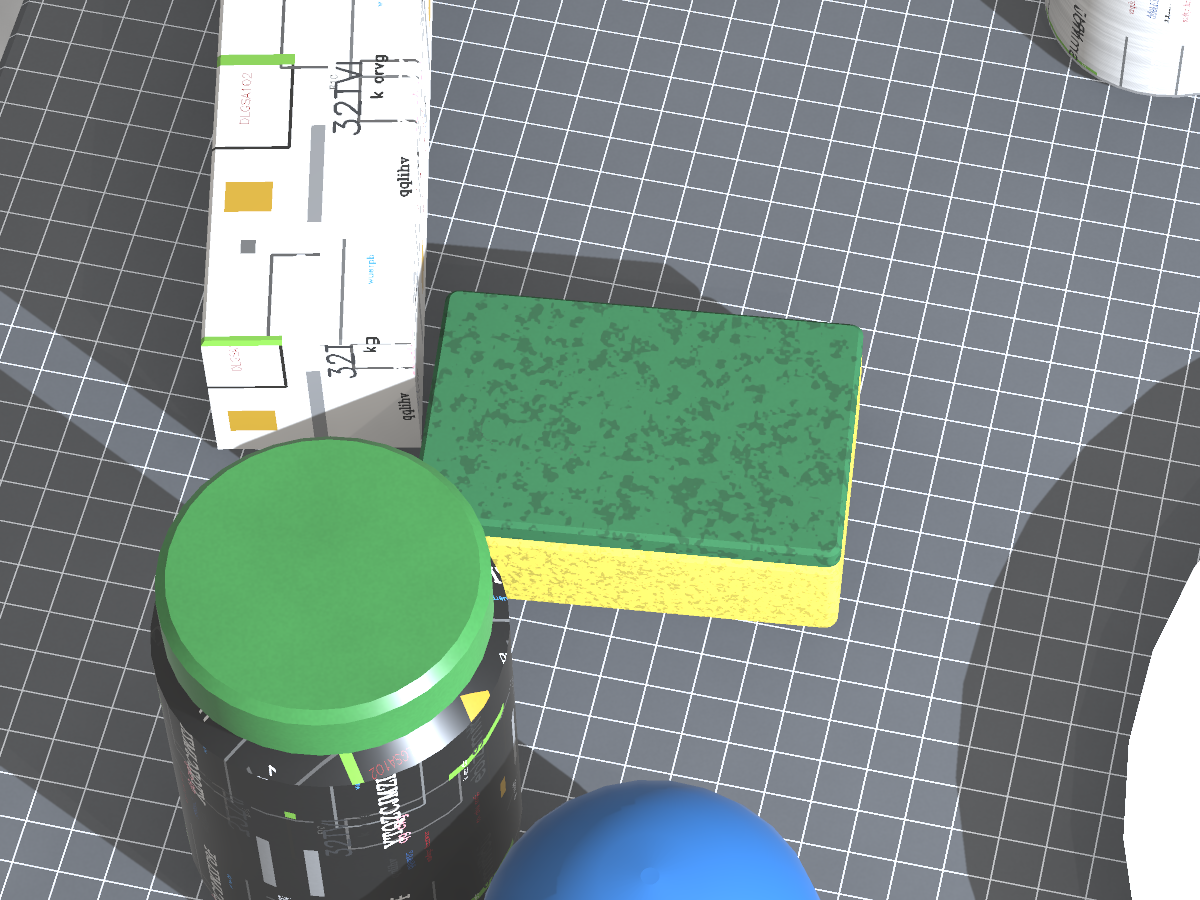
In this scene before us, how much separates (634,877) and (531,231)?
20.4cm

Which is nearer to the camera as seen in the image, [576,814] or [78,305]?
[576,814]

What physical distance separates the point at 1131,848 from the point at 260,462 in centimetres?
18.4

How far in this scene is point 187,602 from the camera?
81.1cm

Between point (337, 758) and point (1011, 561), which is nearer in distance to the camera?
point (337, 758)

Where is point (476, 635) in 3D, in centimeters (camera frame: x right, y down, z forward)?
(-2.2, 3.3, 80.9)

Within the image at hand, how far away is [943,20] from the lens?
1.002 metres

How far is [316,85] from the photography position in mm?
945

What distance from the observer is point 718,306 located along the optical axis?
0.961 meters

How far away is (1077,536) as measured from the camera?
3.047 ft

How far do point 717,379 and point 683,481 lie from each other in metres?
0.025

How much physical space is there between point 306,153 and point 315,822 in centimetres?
17.1

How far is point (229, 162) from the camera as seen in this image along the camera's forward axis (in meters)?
0.934

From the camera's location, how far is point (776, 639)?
0.917 metres

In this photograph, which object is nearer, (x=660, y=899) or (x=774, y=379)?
(x=660, y=899)

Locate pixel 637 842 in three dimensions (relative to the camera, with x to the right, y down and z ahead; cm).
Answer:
(0.7, 7.1, 81.8)

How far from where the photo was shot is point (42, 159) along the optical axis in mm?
986
